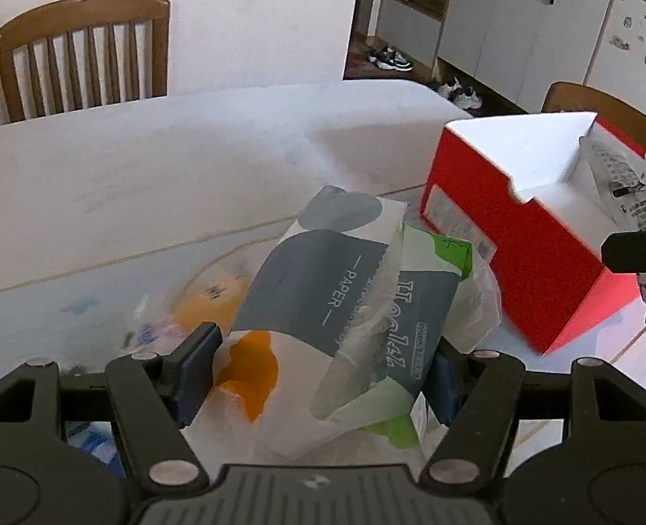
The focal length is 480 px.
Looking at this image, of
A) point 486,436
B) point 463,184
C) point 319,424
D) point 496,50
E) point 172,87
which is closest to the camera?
point 486,436

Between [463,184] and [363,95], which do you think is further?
[363,95]

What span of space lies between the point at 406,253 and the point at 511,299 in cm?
31.6

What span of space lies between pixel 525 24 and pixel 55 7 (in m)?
2.153

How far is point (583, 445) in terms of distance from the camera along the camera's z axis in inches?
2.48

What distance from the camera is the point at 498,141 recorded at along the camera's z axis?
18.73 inches

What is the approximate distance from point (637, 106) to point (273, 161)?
6.331 feet

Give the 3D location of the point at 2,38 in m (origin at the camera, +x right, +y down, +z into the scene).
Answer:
(-0.710, -0.474, 0.786)

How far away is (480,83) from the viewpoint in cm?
249.7

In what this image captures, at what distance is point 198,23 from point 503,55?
178.2 cm

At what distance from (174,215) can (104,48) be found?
887 millimetres

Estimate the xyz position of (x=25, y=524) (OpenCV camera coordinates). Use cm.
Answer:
(-3.7, 3.4, 4.5)

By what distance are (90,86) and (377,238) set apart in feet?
3.987

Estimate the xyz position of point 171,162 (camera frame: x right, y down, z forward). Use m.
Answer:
(-0.170, -0.110, 0.505)

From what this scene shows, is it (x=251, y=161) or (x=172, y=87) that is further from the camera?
(x=172, y=87)

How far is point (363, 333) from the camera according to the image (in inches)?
4.39

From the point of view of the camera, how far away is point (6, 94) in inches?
34.54

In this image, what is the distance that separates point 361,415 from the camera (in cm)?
10.6

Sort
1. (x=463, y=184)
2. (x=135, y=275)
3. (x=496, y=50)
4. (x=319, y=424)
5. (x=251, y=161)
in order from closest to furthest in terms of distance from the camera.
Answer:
1. (x=319, y=424)
2. (x=135, y=275)
3. (x=463, y=184)
4. (x=251, y=161)
5. (x=496, y=50)

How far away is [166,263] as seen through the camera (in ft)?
1.308

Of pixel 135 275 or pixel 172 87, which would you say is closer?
pixel 135 275

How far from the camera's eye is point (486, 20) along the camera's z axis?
7.421 ft

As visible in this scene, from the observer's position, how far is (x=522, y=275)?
0.386m
